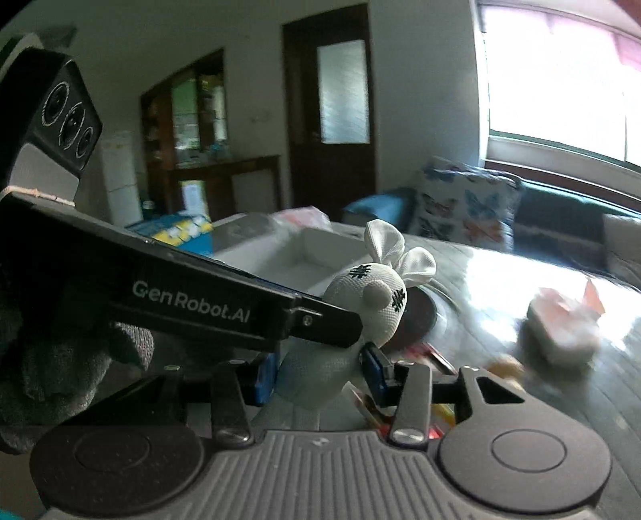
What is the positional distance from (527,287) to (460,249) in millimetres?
192

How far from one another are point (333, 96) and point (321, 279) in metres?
2.480

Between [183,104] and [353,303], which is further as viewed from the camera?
[183,104]

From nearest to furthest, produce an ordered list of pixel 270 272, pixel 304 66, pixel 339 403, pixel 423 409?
pixel 423 409 < pixel 339 403 < pixel 270 272 < pixel 304 66

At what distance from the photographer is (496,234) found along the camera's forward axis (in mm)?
1379

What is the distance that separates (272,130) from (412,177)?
136.0cm

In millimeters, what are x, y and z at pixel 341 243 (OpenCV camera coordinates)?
(36, -56, 492)

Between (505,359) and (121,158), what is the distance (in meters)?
4.495

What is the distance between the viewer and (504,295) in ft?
1.374

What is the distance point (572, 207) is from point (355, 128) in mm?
1845

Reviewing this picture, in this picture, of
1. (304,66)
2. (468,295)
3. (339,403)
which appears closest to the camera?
(339,403)

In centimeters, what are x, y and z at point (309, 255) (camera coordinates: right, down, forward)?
(-2.0, -4.2, 55.3)

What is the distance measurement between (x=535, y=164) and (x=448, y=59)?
108.1cm

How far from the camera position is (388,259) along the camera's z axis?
0.184m

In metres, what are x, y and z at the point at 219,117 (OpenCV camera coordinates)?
(-1.136, -1.809, 2.890)

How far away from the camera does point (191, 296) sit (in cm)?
8.8

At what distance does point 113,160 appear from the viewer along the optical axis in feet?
10.210

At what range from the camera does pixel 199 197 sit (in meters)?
3.597

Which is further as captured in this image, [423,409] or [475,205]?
[475,205]

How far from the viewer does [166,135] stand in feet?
11.342

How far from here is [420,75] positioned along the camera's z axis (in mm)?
1621

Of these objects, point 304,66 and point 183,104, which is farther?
point 183,104

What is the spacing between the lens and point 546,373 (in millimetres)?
257
